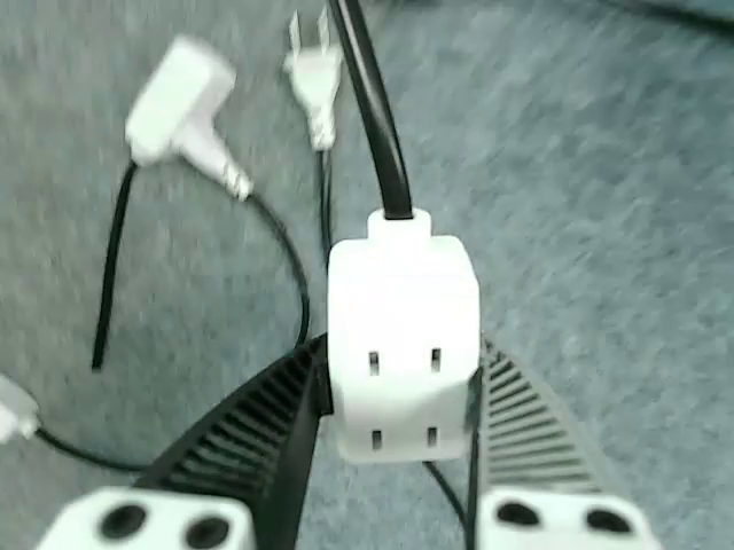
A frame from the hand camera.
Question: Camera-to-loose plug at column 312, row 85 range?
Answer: About 221 mm.

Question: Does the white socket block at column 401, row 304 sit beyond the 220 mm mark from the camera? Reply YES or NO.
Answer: NO.

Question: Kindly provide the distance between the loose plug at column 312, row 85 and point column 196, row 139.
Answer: About 59 mm.

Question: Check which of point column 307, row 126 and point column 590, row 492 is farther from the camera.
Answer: Point column 307, row 126.

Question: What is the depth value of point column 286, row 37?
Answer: About 229 mm.

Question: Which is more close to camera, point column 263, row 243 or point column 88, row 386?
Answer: Point column 263, row 243.

